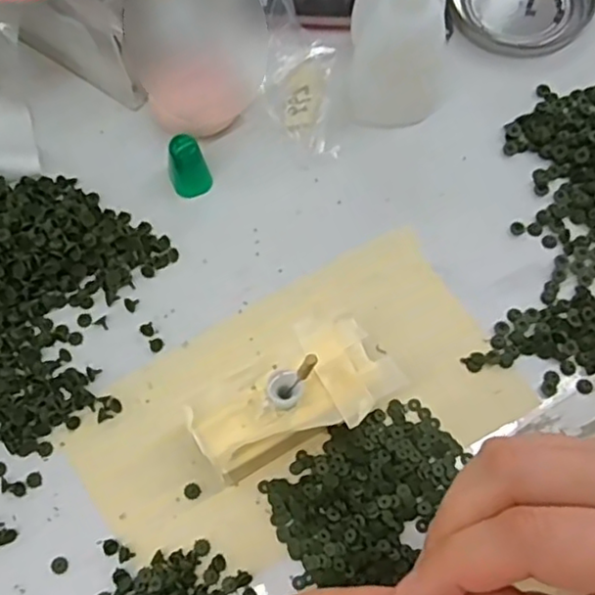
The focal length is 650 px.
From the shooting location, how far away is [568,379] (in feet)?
1.01

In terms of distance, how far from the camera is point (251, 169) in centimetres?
34.8

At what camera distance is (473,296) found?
323mm

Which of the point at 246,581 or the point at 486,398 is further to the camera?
the point at 486,398

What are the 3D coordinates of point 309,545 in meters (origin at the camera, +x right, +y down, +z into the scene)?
(0.005, 0.108, 0.272)

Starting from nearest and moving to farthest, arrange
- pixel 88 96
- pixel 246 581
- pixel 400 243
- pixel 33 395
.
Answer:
pixel 246 581 < pixel 33 395 < pixel 400 243 < pixel 88 96

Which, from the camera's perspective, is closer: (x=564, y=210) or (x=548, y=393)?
(x=548, y=393)

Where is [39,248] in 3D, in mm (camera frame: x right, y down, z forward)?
(-125, -23, 312)

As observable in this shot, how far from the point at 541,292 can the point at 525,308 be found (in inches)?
0.49

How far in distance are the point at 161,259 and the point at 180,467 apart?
0.345ft

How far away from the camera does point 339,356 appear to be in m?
0.28

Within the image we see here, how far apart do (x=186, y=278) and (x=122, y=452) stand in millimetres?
92

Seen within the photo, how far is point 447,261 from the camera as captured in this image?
331 mm

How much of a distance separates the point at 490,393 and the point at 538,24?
219 mm

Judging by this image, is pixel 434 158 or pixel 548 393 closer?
pixel 548 393

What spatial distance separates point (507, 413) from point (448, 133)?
0.15 meters

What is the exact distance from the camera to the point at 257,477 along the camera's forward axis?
0.940 ft

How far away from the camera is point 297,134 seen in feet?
1.15

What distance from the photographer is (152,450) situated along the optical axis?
0.29 m

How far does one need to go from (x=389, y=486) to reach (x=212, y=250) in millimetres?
146

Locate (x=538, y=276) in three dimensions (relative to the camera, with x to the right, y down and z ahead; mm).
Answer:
(117, -9, 328)

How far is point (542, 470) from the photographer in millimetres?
185

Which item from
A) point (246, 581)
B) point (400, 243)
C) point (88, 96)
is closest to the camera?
point (246, 581)
